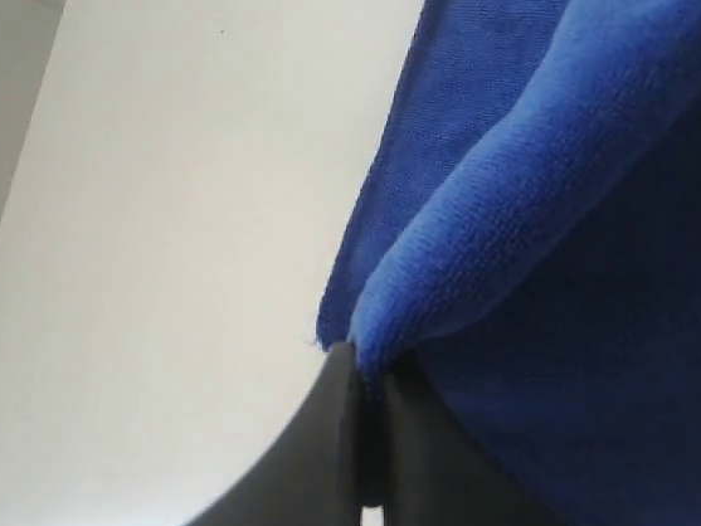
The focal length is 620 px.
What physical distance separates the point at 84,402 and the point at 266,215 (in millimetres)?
165

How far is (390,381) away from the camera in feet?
0.328

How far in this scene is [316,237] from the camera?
262 millimetres

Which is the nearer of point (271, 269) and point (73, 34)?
point (271, 269)

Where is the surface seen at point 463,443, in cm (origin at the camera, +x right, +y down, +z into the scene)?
(1.5, 2.3, 8.3)

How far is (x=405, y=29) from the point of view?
0.245m

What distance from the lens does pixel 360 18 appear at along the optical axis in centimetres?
25.9

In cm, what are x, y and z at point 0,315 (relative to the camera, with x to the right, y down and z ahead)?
(-24.1, 3.5, 43.9)

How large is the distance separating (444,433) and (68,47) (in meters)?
0.438

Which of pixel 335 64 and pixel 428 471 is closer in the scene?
pixel 428 471

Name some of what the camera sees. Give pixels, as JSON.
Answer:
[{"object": "cloth", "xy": [565, 201]}]

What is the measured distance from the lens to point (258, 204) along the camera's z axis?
287mm

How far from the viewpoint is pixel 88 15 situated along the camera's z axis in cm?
41.7

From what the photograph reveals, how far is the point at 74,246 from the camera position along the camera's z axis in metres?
0.388

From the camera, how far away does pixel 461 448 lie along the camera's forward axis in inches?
3.21

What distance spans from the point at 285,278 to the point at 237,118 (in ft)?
0.291

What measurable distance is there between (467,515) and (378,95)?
0.207 metres

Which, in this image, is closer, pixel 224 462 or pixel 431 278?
pixel 431 278
